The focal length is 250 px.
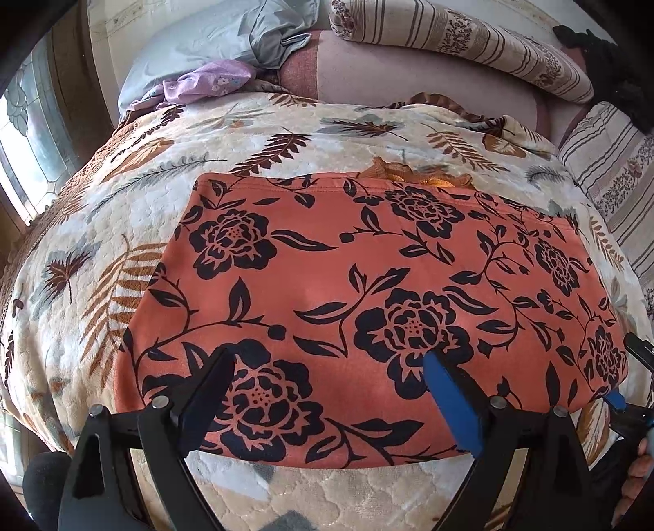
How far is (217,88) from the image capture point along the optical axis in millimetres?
405

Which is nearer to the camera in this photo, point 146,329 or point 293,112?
point 146,329

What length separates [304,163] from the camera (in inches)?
11.83

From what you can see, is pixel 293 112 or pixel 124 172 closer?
pixel 124 172

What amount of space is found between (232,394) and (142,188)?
331mm

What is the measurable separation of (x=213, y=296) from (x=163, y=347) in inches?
1.92

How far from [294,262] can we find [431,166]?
268mm

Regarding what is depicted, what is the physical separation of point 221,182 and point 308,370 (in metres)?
0.202

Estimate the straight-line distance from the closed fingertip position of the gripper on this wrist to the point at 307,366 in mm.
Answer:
17

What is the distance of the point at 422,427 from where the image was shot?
4.46 inches

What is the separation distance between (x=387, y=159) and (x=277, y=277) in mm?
245

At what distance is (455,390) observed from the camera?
0.246ft

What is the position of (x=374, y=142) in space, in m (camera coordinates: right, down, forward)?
(0.074, -0.211, 0.337)

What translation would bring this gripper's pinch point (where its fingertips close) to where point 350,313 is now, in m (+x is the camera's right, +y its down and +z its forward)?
(0.015, -0.014, 0.024)

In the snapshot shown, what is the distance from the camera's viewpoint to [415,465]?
0.117 meters

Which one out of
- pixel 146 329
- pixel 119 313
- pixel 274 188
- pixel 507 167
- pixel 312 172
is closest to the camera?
pixel 146 329

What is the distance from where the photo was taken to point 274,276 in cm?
16.8

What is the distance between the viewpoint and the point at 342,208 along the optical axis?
0.215 meters

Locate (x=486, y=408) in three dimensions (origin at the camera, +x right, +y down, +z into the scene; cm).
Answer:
(5.3, 4.2, 6.2)

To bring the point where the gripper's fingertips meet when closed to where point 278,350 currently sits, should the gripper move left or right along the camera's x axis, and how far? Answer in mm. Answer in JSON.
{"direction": "left", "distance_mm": 27}

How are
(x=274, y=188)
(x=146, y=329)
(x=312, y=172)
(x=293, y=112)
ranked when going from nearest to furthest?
(x=146, y=329), (x=274, y=188), (x=312, y=172), (x=293, y=112)

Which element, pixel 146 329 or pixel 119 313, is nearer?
pixel 146 329

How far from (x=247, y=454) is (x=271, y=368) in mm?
53

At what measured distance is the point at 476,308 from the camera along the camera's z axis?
0.514 feet

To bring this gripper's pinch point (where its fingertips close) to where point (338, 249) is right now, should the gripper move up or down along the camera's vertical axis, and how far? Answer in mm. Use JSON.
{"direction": "up", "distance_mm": 57}

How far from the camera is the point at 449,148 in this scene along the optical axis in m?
0.354

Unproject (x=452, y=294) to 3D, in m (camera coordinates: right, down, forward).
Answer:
(0.091, 0.010, 0.164)
